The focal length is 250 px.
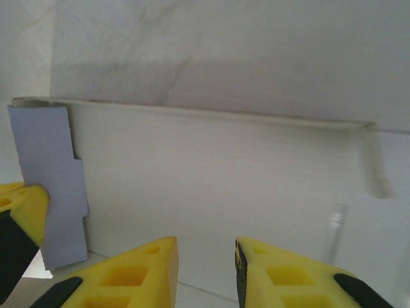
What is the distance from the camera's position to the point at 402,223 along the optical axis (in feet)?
0.400

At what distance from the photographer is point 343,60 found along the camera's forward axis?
110 mm

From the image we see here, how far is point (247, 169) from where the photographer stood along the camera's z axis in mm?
143

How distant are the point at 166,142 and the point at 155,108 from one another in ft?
0.070

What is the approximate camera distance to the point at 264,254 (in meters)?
0.075

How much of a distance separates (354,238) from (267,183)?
53 mm

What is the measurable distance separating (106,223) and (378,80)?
0.198 metres

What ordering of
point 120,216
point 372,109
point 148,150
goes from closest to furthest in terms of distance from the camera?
point 372,109 < point 148,150 < point 120,216

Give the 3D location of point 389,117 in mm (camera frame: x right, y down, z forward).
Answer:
(83, -17, 111)

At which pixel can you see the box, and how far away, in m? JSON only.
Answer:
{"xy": [212, 173], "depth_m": 0.152}

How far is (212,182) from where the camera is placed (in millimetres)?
154

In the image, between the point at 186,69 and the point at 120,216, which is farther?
the point at 120,216

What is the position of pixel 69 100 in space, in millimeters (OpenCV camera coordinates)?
(-91, -37, 172)

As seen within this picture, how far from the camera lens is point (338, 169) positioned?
0.125 meters

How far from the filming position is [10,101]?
198 mm

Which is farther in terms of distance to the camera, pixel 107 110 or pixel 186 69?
pixel 107 110

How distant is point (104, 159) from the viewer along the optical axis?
0.180 meters

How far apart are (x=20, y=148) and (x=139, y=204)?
0.087 meters
